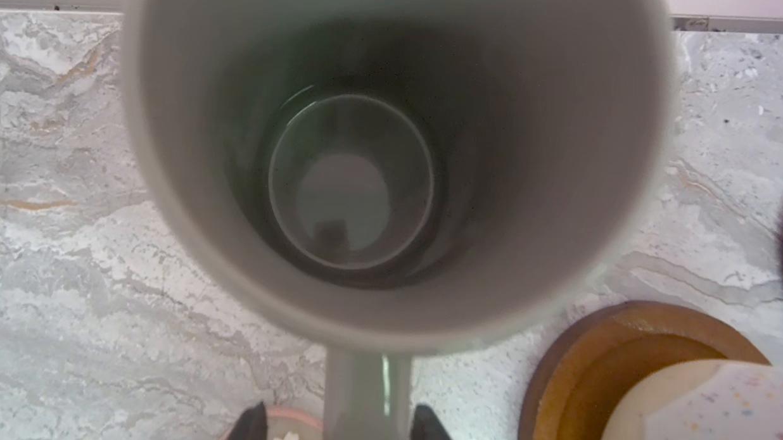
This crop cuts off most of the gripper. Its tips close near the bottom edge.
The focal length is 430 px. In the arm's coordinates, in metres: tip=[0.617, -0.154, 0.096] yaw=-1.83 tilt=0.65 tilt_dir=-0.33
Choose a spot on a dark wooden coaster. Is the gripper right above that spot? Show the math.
Dark wooden coaster: at (642, 336)
Where the gripper would land: (325, 362)
Error right in the image ≈ 0.122 m
Error up in the image ≈ 0.009 m
Image right, in the arm's axes = (cos(yaw), sin(yaw)) = (cos(-1.83), sin(-1.83)) = (-0.256, -0.967)
Image up, in the arm's axes = (-sin(yaw), cos(yaw)) = (0.967, -0.256)
Move = error right × image right + error up × image up = 0.122 × (-0.256, -0.967) + 0.009 × (0.967, -0.256) = (-0.023, -0.120) m
New position = tip + move = (0.617, -0.154) + (-0.023, -0.120) = (0.594, -0.274) m
Length of the move = √((-0.023)² + (-0.120)²) = 0.122 m
Lined up (within 0.02 m)? 0.122 ≥ 0.02, so no
